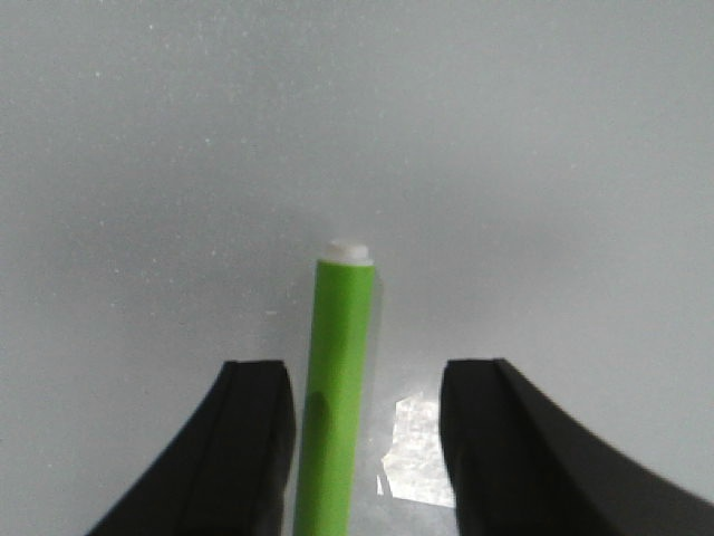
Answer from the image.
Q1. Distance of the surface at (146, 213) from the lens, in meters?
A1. I'd say 0.156 meters.

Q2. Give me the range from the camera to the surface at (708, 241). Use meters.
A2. Depth: 0.157 meters.

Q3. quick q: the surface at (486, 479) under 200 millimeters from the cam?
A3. yes

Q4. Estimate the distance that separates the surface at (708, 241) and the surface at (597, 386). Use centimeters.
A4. Straight line: 5.2 centimeters.

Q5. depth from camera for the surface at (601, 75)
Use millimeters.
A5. About 154 millimeters.

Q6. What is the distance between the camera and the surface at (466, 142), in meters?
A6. Around 0.155 meters.

